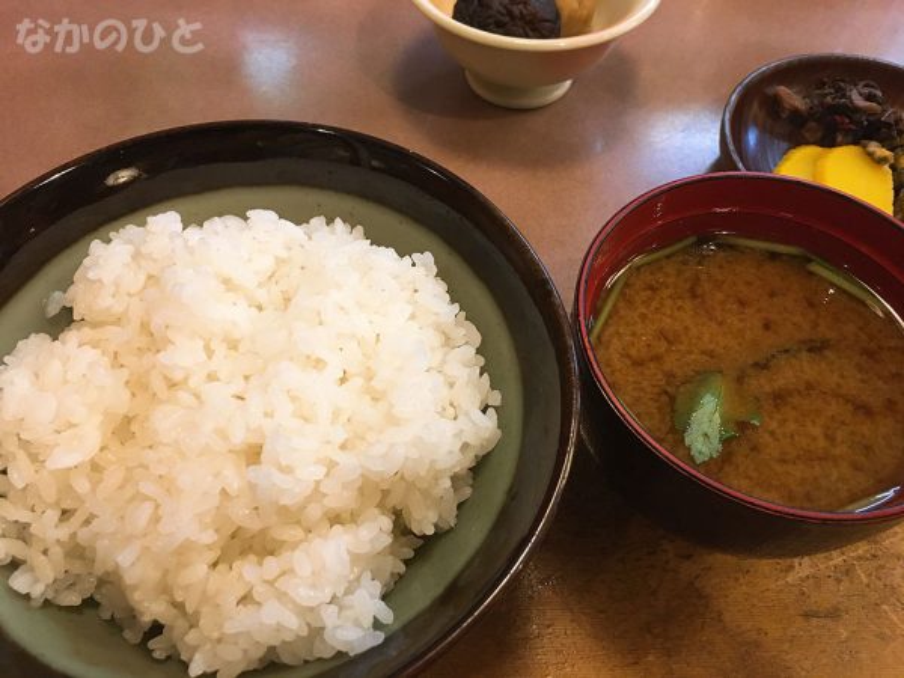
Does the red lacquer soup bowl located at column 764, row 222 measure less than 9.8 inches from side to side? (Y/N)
Y
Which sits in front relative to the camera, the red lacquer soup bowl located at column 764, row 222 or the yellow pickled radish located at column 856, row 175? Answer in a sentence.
Between the yellow pickled radish located at column 856, row 175 and the red lacquer soup bowl located at column 764, row 222, the nearer to the camera turns out to be the red lacquer soup bowl.
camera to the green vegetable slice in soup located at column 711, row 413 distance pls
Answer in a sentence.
The camera's distance to the green vegetable slice in soup located at column 711, row 413 comes out to 12.0 inches.
